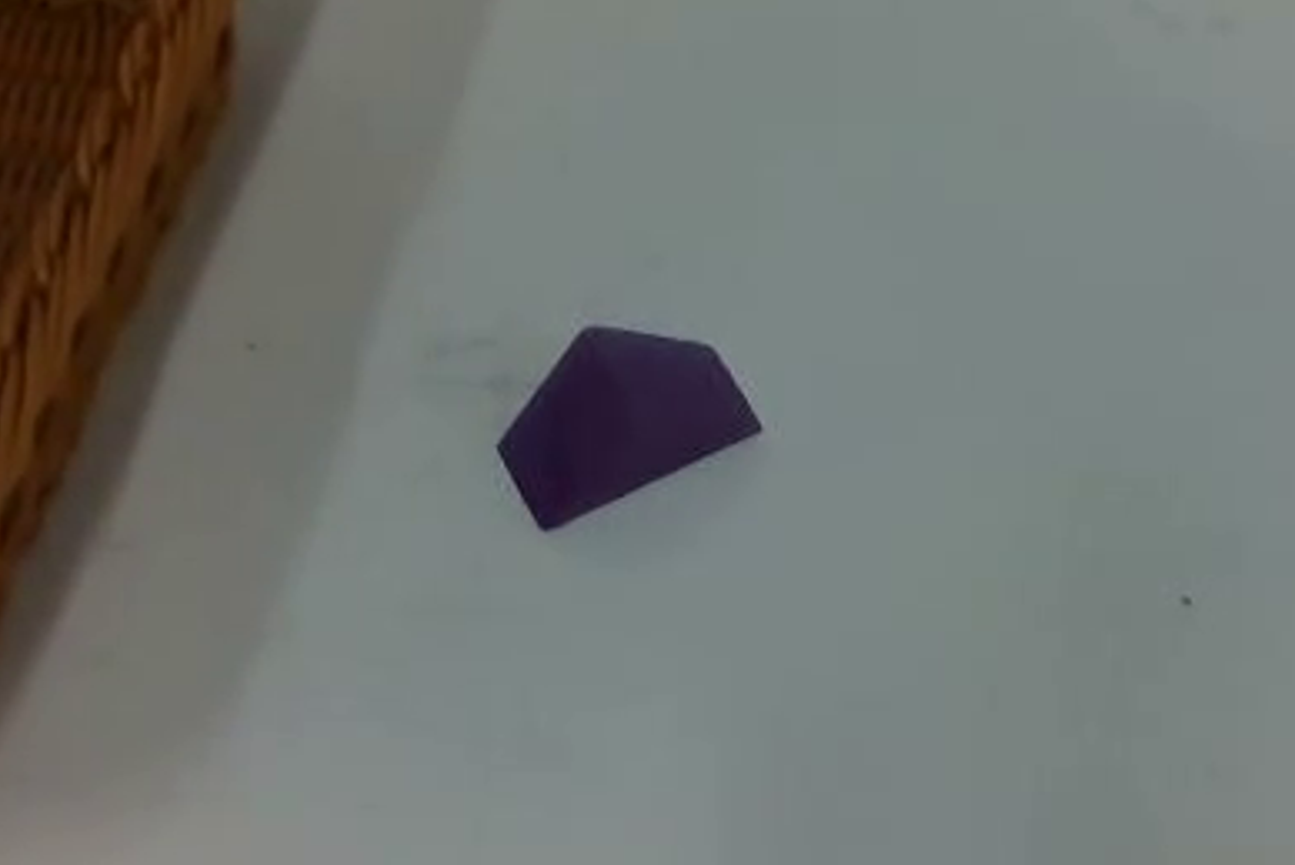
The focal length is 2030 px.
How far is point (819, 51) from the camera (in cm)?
55.3
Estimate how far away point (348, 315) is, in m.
0.517
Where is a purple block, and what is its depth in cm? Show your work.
Location: (632, 409)
Endpoints: (504, 459), (718, 359)
Span in the image = √((718 - 504)² + (459 - 359)²) = 236 px
Physical span ≈ 5.7 cm
Distance from the camera = focal length · physical span / span in the image = 2030 · 5.7 / 236 = 49.0 cm
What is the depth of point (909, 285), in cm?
51.4
